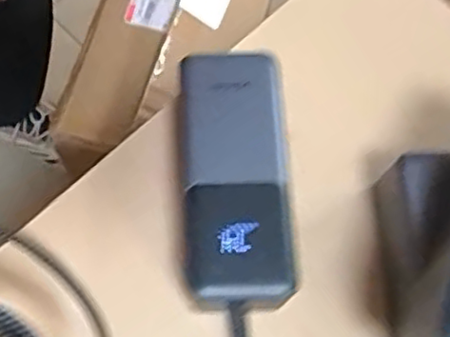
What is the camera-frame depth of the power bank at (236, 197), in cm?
34.5
